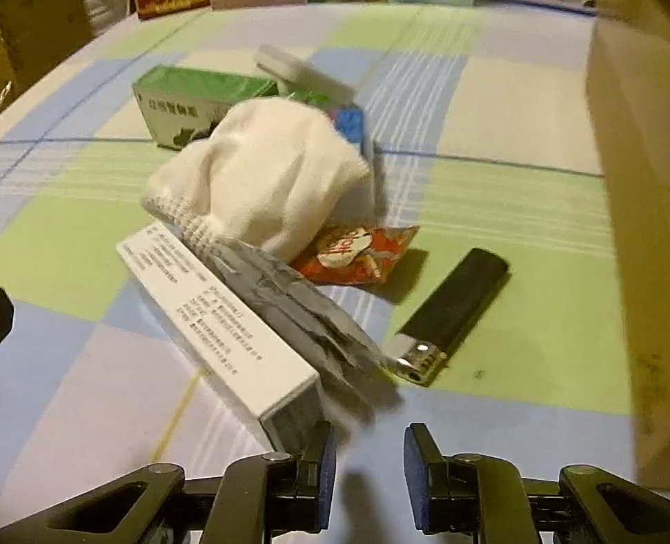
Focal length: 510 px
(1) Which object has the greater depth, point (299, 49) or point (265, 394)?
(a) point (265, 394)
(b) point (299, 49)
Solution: (b) point (299, 49)
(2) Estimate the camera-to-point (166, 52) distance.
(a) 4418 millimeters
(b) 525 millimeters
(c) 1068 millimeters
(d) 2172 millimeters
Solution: (b) 525 millimeters
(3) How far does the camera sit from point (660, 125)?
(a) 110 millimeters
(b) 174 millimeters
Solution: (b) 174 millimeters
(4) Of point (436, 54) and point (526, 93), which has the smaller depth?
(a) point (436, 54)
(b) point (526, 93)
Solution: (b) point (526, 93)
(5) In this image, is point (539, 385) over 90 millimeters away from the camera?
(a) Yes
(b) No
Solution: (a) Yes
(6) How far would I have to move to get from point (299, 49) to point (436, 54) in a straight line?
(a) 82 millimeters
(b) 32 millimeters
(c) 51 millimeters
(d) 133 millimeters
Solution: (d) 133 millimeters
